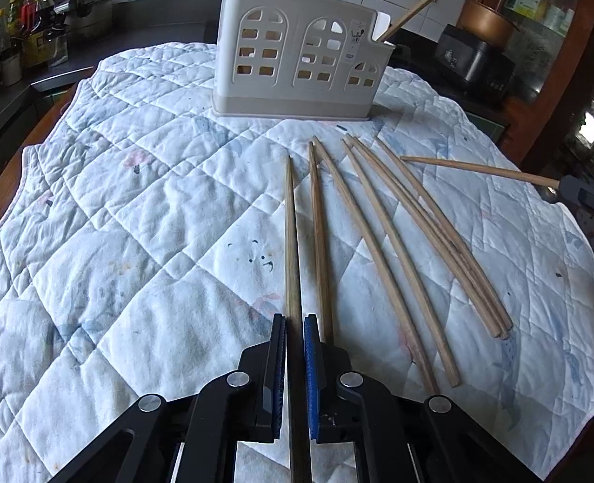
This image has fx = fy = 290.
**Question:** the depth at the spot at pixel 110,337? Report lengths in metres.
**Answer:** Roughly 0.12 metres from the viewpoint.

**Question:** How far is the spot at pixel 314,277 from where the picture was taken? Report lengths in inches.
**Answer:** About 7 inches.

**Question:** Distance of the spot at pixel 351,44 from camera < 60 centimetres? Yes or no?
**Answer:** Yes

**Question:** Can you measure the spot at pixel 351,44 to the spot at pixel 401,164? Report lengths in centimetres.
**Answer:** It's about 14 centimetres.

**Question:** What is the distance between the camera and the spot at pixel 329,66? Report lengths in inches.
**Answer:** Roughly 10 inches from the viewpoint.

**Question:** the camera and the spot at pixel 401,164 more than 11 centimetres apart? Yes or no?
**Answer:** Yes

